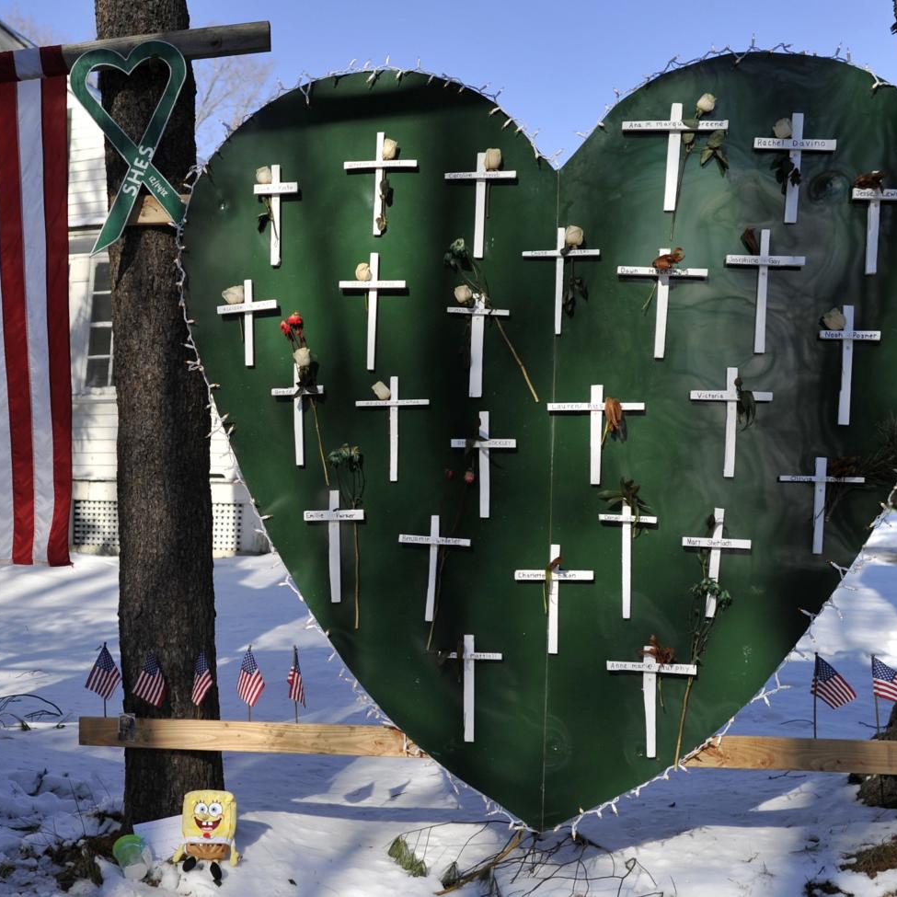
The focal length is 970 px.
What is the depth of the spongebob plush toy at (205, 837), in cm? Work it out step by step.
Opposite edges: (216, 790), (216, 885)
Real size ≈ 31.2 cm
Size in pixels = 885 − 790 = 95 px
Depth = focal length × real size / size in pixels = 970 × 31.2 / 95 = 318.6 cm
